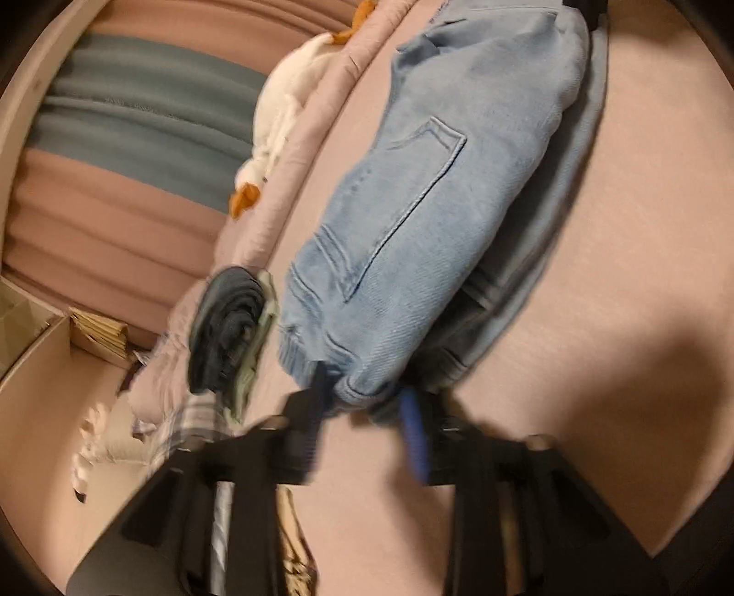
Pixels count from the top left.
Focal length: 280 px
Give the pixel coordinates of the rolled dark garment. Answer: 225,329
Between the point at 136,279 and the point at 567,415, which is further from where the shot was taken? Answer in a sentence. Answer: The farther one is the point at 136,279.
the white goose plush further from lens than the point at 189,343
(Y/N) Answer: Y
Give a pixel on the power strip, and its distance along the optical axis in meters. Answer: The camera can't see the power strip from here.
